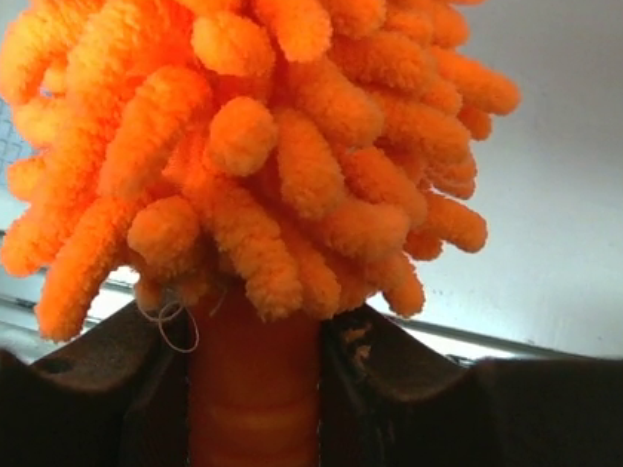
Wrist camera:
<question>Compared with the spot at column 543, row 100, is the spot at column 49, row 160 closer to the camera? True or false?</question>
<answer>true</answer>
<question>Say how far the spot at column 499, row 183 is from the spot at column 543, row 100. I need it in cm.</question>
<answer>Approximately 5.5 centimeters.</answer>
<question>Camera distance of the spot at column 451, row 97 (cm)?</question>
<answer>Looks like 10.2 centimeters.</answer>
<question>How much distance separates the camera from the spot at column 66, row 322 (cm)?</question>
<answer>8.3 centimeters or so.</answer>
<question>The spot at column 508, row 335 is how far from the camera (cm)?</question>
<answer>The depth is 37.0 centimeters.</answer>
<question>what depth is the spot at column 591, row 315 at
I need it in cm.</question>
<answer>36.4 centimeters from the camera.</answer>
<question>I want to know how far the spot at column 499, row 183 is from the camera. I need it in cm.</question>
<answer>Depth: 36.2 centimeters.</answer>
